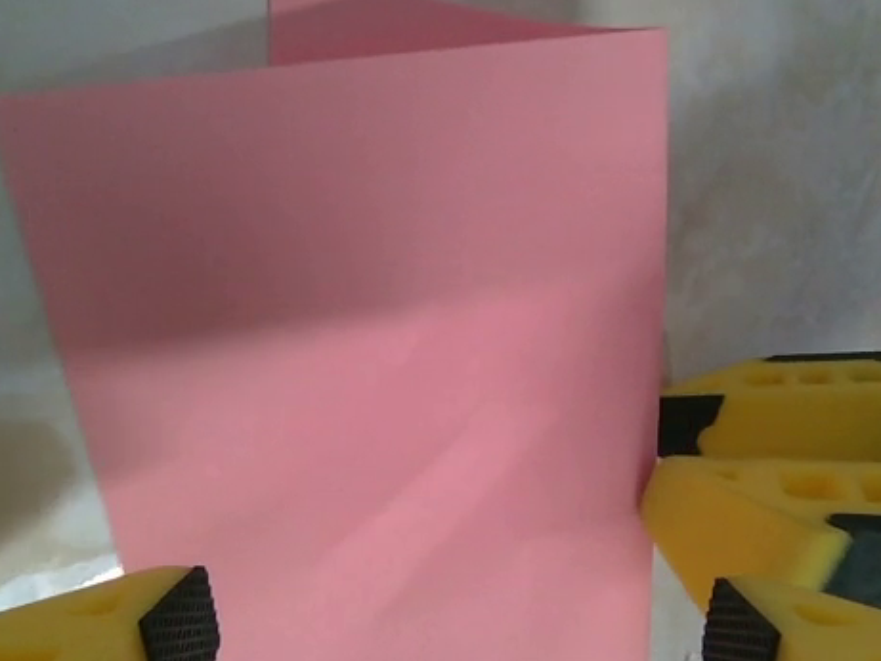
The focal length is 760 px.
0.027 m forward along the gripper axis — would that still leave it short of the pink paper at (350, 289)? Return a boolean. -> True
What translation, sideways and vertical only, points the jaws at the pink paper at (350, 289)? Use a full sentence. -> The in-plane displacement between the gripper axis and the pink paper at (350, 289) amounts to 0.019 m to the left and 0.023 m up.
